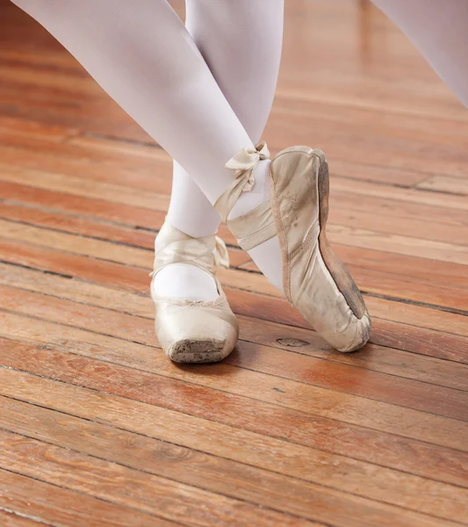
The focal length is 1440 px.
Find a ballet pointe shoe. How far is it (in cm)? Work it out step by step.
Location: (300, 241)
Edges: (256, 146), (353, 350)
Size in the image = sqrt((353 - 256)**2 + (350 - 146)**2) = 226 px
Physical size ~ 23.7 cm
Distance = focal length * physical size / size in the image = 1440 * 23.7 / 226 = 151.0 cm
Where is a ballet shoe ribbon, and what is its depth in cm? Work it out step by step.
Location: (241, 176)
Edges: (219, 214), (262, 141)
Size in the image = sqrt((262 - 219)**2 + (214 - 141)**2) = 85 px
Physical size ~ 8.7 cm
Distance = focal length * physical size / size in the image = 1440 * 8.7 / 85 = 147.4 cm
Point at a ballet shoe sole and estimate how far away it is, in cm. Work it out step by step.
Location: (333, 259)
Edges: (313, 152), (361, 347)
Size in the image = sqrt((361 - 313)**2 + (347 - 152)**2) = 201 px
Physical size ~ 21.7 cm
Distance = focal length * physical size / size in the image = 1440 * 21.7 / 201 = 155.5 cm
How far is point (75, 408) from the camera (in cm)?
151.0
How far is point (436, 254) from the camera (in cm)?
187.8
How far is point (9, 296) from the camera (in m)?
1.776
